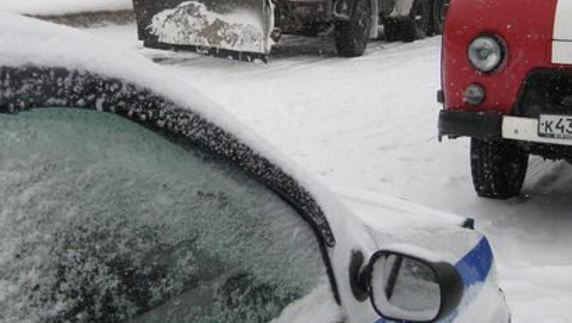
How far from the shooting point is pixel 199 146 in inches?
57.2

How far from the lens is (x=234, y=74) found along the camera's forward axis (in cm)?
1060

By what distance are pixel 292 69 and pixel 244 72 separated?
74 centimetres

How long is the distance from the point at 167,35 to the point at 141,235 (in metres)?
9.98

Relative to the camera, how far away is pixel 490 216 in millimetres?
5357

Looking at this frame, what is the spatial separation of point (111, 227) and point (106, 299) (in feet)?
0.36

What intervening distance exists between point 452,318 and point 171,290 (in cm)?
87

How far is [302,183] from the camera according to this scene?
5.45 feet

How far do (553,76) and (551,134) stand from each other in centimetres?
34

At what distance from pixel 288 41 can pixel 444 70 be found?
32.6 feet

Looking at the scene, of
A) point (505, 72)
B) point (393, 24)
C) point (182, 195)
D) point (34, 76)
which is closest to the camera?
point (34, 76)

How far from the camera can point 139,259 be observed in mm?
1357

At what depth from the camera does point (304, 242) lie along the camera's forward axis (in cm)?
167

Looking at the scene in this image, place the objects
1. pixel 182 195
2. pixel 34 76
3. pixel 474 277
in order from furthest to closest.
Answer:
pixel 474 277 → pixel 182 195 → pixel 34 76

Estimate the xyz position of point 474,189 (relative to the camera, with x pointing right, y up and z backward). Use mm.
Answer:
(1264, -186, -5844)

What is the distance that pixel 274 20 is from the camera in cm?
1191

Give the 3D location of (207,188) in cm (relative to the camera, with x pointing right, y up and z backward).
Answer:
(-14, -5, -150)

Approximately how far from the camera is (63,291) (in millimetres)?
1204

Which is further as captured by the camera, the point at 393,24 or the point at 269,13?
the point at 393,24

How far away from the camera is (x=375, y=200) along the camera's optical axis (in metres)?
2.59

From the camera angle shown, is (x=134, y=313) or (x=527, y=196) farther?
(x=527, y=196)

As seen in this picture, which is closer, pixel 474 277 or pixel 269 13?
pixel 474 277

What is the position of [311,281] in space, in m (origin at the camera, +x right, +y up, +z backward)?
(0.05, -0.23, -1.67)
